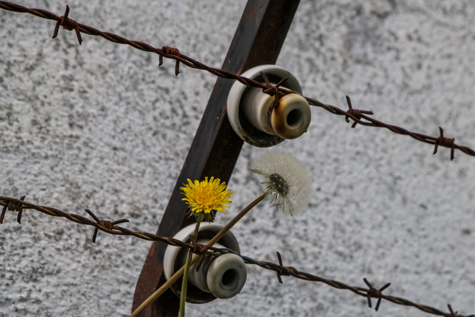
**Question:** What is the distance between the camera and the insulator mounted on post at 259,105?
(A) 41.7 cm (B) 21.4 cm
**Answer:** (A) 41.7 cm

**Question:** does the yellow dandelion flower sit further than 10 cm away from the lens
(A) No (B) Yes
**Answer:** (B) Yes

**Question:** I'd like the distance from the camera to the white dandelion puff.
(A) 39.1 cm (B) 272.1 cm (C) 74.7 cm (D) 142.6 cm
**Answer:** (A) 39.1 cm

**Question:** The point at 283,22 — depth?
(A) 184.3 cm (B) 92.2 cm (C) 46.1 cm (D) 368.5 cm
**Answer:** (C) 46.1 cm

**Question:** What is the distance between the camera and the point at 149,271?
(A) 84.2 cm (B) 150.2 cm (C) 26.4 cm (D) 47.2 cm
**Answer:** (D) 47.2 cm

